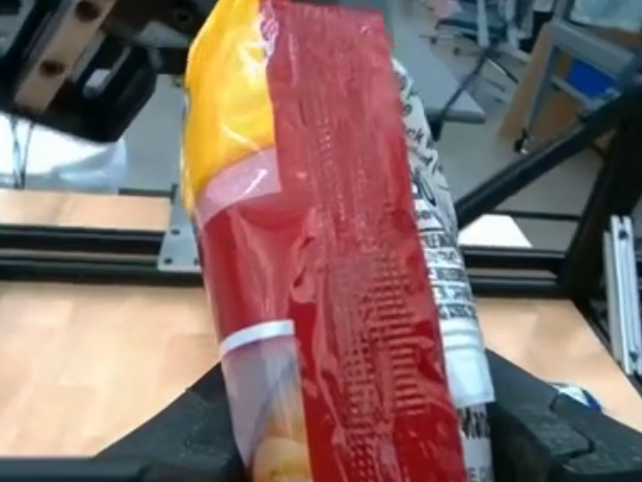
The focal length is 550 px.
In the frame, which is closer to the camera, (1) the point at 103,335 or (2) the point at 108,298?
(1) the point at 103,335

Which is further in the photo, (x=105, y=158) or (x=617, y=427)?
(x=105, y=158)

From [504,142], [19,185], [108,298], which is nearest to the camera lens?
[108,298]

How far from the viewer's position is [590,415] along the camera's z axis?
70 mm

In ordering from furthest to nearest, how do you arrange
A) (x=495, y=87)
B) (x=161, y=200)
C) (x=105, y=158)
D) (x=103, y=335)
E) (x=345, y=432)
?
(x=495, y=87) → (x=105, y=158) → (x=161, y=200) → (x=103, y=335) → (x=345, y=432)

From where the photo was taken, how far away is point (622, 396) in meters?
0.49

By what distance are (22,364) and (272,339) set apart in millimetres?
450

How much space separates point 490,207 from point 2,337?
0.46m

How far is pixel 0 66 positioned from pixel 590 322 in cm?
57.9

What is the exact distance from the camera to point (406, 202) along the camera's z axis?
0.07 m

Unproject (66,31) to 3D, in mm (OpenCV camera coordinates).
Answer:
(-65, -53, 139)

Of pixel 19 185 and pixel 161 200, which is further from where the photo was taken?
pixel 19 185

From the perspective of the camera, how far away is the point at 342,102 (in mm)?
72

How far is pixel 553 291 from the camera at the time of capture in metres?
0.60

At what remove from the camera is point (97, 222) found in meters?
0.62

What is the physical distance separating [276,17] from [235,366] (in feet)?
0.15

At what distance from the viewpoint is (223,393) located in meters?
0.07

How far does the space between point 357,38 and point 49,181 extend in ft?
4.15

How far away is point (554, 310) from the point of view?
0.58 m

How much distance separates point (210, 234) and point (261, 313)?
13mm

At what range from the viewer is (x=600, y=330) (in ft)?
1.85

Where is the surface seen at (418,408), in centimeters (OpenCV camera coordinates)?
(1.1, 2.0, 6.4)

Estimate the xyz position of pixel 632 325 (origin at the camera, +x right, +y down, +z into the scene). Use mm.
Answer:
(303, 82, 534)
